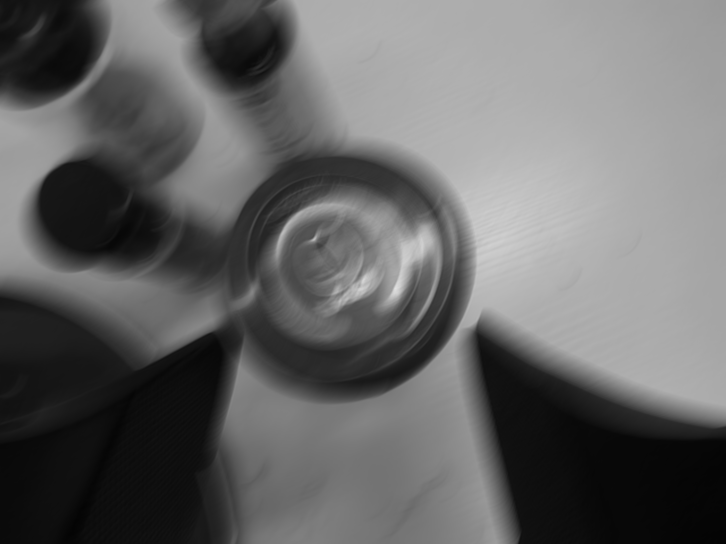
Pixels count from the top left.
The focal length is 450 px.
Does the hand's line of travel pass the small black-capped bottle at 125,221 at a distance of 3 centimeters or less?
No
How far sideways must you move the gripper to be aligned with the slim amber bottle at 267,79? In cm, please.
Close to 3.1 centimeters left.
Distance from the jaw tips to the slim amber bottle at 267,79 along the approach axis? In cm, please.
That'd be 8.0 centimeters.
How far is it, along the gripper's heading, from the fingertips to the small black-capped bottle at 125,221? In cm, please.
About 3.6 centimeters along the axis.
